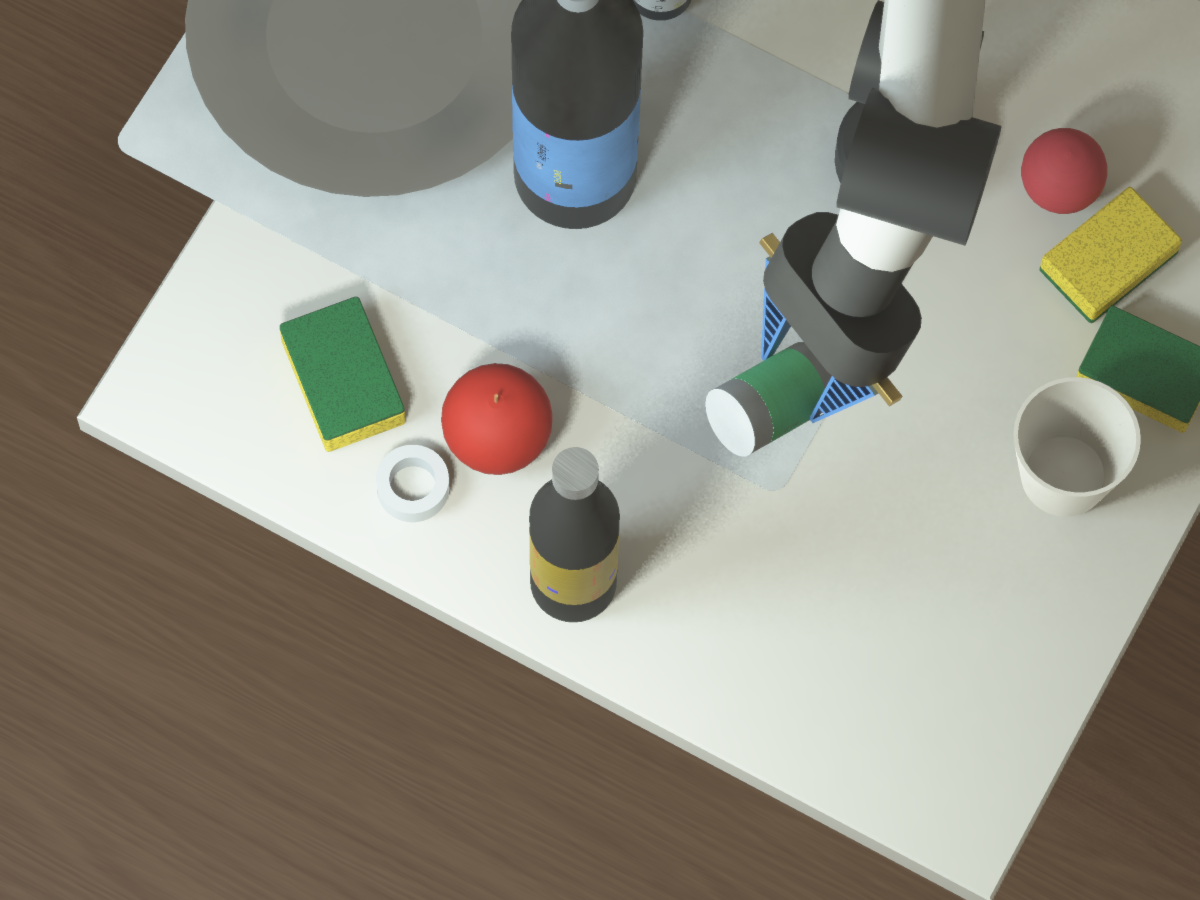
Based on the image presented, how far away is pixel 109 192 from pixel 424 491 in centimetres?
96.6

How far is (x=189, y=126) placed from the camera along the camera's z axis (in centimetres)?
313.9

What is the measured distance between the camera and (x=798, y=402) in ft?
8.686

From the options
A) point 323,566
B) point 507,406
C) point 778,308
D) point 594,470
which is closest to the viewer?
point 778,308

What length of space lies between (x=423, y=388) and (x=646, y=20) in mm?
326

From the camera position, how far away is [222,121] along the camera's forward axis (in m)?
3.119

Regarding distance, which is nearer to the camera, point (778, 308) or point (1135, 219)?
point (778, 308)

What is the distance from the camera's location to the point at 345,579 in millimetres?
3802

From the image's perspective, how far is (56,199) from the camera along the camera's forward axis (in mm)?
3920

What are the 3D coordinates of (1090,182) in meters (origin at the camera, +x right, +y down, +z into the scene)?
(0.344, -0.188, 3.078)

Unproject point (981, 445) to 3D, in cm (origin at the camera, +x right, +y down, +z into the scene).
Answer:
(26.7, -0.3, 306.4)

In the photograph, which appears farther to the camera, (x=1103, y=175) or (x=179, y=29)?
(x=179, y=29)

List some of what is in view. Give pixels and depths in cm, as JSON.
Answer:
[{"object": "bottle", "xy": [767, 400], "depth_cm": 263.6}, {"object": "sponge", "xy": [342, 374], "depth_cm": 304.5}]

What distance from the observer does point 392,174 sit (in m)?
3.111

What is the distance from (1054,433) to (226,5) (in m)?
0.670

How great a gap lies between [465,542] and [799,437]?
245 mm

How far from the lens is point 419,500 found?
9.927ft

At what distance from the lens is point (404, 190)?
3.102 metres
